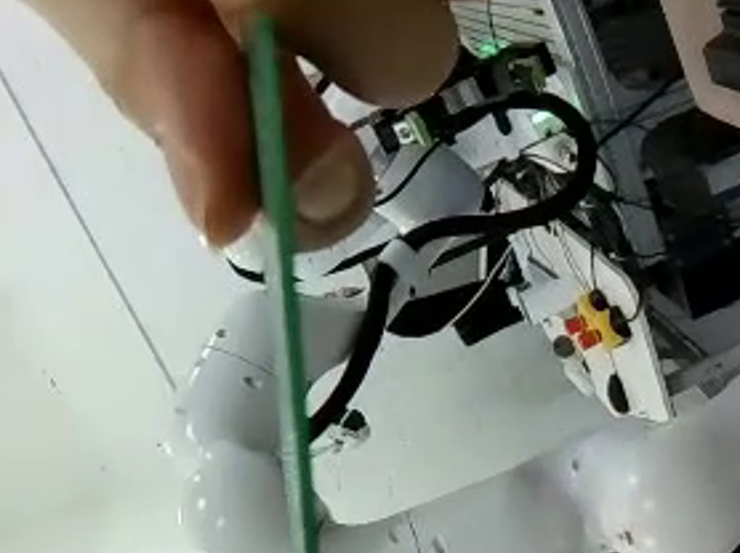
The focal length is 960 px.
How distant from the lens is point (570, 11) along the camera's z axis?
64.78 inches

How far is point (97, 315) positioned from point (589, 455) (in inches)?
193.92

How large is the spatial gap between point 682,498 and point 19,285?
5022mm

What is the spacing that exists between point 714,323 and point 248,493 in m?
2.043

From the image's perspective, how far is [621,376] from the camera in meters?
2.251

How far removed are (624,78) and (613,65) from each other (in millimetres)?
34

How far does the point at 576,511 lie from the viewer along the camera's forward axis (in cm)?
74.5

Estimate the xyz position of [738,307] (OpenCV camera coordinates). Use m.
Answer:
(1.006, 0.057, 2.487)

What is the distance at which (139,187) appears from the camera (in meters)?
5.221

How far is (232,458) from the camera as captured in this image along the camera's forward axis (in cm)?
74.4

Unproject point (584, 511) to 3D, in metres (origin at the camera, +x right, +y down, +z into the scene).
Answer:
(0.175, 0.183, 0.739)

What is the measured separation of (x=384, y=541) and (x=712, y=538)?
0.850 feet

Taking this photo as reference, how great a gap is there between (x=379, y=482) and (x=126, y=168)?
219.3cm

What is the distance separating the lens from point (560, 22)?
1.666m

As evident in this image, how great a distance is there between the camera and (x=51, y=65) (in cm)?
484.5

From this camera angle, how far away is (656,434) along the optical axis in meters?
0.724

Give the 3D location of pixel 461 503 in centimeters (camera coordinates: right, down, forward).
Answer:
(7.6, 18.1, 75.4)

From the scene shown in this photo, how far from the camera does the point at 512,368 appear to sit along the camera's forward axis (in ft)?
17.536
